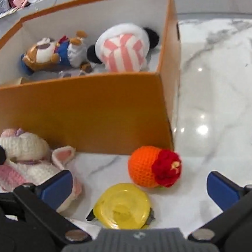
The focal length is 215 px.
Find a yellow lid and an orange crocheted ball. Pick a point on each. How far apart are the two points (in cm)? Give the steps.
Yellow lid: at (122, 206), depth ~ 18.7 cm
Orange crocheted ball: at (152, 166), depth ~ 18.5 cm
Difference in the image plane ~ 4.9 cm
Depth difference = 18.7 - 18.5 = 0.2 cm
Distance = sqrt(difference in the image plane**2 + depth difference**2) = sqrt(4.9**2 + 0.2**2) = 4.9 cm
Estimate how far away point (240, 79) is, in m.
0.288
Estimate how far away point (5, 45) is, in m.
0.292
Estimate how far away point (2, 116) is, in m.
0.217
